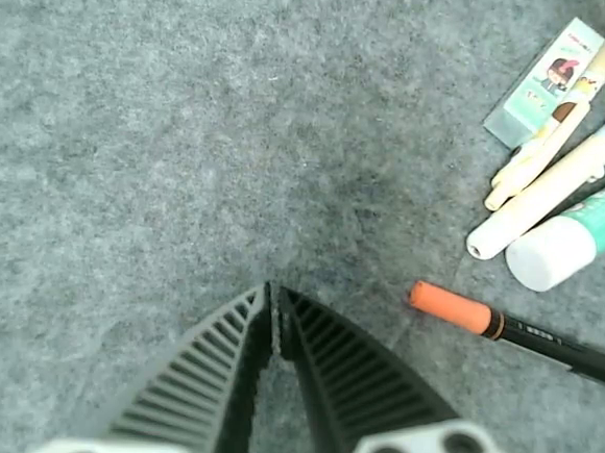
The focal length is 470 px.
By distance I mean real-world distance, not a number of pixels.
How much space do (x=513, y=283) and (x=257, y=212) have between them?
9.7 cm

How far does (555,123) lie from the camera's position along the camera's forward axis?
17.7cm

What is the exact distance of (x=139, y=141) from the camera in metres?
0.154

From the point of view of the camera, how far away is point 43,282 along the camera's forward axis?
0.455 feet

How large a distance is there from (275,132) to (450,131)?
0.068m

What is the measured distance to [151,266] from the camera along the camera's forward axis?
0.146 m

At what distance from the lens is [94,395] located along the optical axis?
135 mm

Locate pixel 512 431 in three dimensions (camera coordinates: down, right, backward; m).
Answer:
(0.069, 0.070, -0.158)

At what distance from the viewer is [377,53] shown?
0.182m

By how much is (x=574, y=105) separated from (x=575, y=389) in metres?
0.106

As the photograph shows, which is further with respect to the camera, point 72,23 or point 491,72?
point 491,72

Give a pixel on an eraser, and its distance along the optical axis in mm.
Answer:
(546, 80), 181 mm

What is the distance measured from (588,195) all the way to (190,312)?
159mm

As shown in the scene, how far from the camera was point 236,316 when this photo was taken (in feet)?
0.371

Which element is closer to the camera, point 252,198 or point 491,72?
point 252,198

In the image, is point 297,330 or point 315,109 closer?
point 297,330

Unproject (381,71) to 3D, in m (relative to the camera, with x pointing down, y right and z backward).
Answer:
(-0.060, 0.030, -0.180)

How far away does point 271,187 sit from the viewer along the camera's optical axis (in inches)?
6.31

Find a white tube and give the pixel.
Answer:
(530,210)

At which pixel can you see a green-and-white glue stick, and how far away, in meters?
(587, 242), 0.160 meters
